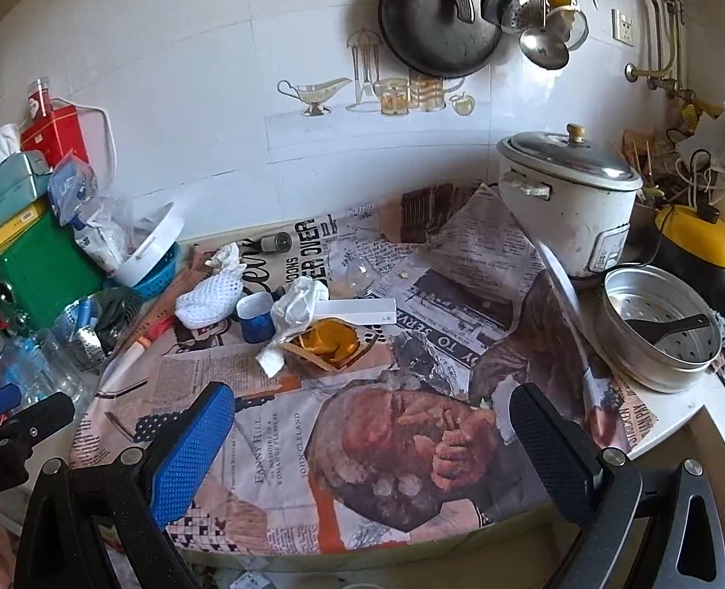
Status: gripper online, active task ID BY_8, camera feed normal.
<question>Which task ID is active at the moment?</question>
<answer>BY_8</answer>
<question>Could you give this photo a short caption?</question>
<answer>Cluttered kitchen counter covered in newspaper print</answer>
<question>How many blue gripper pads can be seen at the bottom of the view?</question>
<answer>There are two blue gripper pads.</answer>
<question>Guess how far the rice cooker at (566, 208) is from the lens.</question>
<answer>36.5 cm.</answer>
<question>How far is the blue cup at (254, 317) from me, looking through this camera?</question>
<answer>41.2 cm.</answer>
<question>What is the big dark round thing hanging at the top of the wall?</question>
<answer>A black pan</answer>
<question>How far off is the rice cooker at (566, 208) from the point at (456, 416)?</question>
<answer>30.1 cm.</answer>
